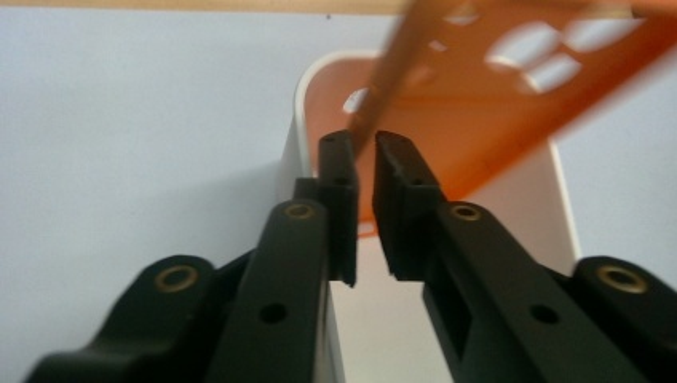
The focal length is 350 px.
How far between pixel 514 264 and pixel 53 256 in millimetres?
190

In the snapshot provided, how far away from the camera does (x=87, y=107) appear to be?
0.174 m

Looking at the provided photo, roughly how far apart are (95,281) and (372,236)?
0.459 ft

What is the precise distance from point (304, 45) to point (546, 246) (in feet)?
0.555

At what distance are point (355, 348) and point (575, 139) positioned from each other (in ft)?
0.716

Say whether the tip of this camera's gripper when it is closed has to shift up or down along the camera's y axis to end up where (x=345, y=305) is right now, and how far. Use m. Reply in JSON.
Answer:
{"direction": "down", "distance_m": 0.067}

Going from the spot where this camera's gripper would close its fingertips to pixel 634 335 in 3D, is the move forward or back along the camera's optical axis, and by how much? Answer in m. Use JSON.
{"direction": "back", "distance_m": 0.054}

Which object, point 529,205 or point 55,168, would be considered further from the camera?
point 55,168

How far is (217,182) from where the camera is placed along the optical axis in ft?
0.604

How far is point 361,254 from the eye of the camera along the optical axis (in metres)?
0.196

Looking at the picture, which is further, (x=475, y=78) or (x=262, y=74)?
(x=262, y=74)

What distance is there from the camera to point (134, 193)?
0.172 meters

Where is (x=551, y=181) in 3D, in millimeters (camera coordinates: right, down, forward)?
(80, -4, 129)

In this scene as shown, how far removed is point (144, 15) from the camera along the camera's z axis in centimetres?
19.0

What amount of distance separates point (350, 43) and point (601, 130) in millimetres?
204

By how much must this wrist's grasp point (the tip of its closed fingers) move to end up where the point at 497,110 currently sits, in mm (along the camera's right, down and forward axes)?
(53, -25, 17)

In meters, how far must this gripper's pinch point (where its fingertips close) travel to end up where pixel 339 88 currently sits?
0.034

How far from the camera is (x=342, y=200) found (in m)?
0.083

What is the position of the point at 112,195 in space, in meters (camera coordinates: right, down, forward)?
(-0.111, 0.002, 0.169)

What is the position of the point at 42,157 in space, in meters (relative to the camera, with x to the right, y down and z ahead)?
(-0.142, -0.017, 0.165)

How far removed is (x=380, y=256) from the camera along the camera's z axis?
0.199 m

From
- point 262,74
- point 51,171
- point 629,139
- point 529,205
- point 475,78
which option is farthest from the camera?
point 629,139

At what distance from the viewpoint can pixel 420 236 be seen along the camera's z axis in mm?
85

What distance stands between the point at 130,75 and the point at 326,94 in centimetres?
12.6

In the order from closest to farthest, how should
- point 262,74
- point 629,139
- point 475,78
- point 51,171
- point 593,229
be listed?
point 475,78, point 51,171, point 262,74, point 593,229, point 629,139

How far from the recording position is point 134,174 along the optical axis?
0.571 ft
